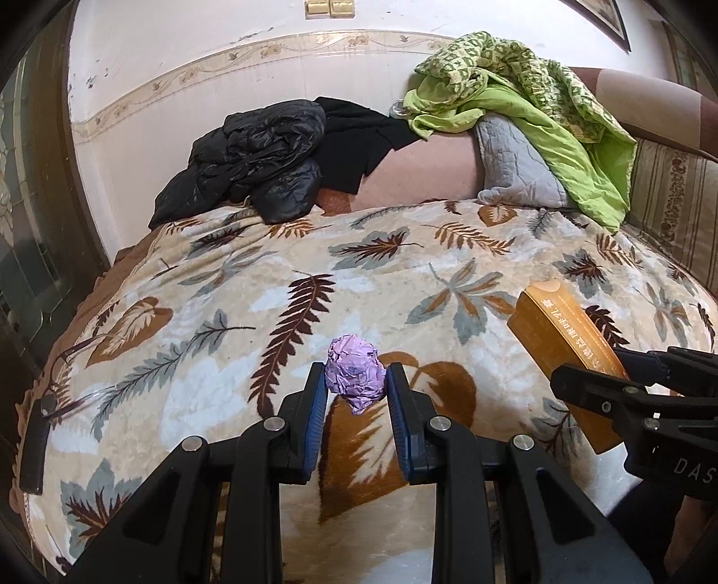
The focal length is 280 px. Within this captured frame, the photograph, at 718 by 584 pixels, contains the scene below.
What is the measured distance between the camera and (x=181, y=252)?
47.8cm

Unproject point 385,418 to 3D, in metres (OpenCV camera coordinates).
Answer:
(0.021, 0.090, 0.197)

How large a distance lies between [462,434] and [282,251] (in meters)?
0.424

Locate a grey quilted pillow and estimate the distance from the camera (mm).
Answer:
(515, 165), 556 mm

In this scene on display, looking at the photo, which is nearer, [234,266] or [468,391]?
[468,391]

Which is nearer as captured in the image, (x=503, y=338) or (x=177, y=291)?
(x=503, y=338)

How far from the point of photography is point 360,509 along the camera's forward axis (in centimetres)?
13.8

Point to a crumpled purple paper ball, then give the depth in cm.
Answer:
(355, 378), 10.6 cm

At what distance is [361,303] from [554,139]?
0.719m

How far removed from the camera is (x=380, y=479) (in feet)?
0.511

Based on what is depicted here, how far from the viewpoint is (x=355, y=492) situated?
0.149 metres

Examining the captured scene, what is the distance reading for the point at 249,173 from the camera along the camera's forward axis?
55.7 centimetres

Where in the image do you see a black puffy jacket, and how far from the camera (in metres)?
(251, 162), 0.555 metres

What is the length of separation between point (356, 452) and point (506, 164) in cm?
71.4

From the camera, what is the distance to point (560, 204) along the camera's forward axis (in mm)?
556

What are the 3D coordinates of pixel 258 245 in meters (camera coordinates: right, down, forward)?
(-0.187, -0.103, 0.491)

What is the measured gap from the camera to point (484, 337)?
260 mm

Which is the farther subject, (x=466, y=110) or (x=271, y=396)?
(x=466, y=110)

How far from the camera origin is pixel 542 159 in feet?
1.835

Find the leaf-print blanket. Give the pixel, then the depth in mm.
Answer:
[382, 269], 385 mm

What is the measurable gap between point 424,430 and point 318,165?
2.150 ft

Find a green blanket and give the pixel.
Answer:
(538, 99)
